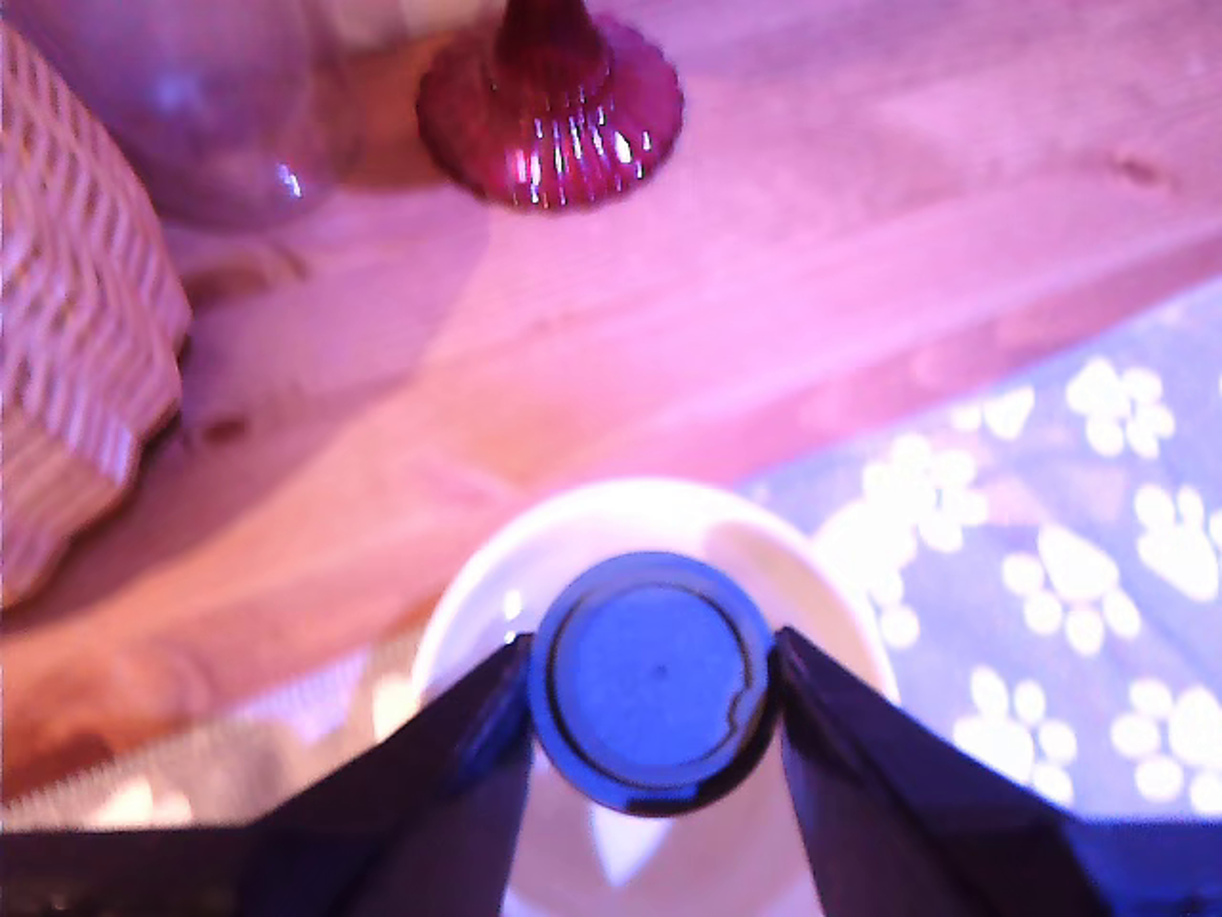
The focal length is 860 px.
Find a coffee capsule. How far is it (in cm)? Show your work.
Location: (652, 682)
Edges: (651, 553), (651, 816)
Span in pixels = 816 - 553 = 263 px
Actual span ≈ 3.5 cm
Depth = focal length × actual span / span in pixels = 860 × 3.5 / 263 = 11.4 cm
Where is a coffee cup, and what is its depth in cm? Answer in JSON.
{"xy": [795, 572], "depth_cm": 15.7}
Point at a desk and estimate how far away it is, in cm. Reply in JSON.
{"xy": [823, 251], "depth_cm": 28.3}
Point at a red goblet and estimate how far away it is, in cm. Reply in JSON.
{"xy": [548, 107], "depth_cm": 27.9}
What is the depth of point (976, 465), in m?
0.247
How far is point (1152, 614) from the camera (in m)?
0.230
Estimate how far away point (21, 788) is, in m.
0.209
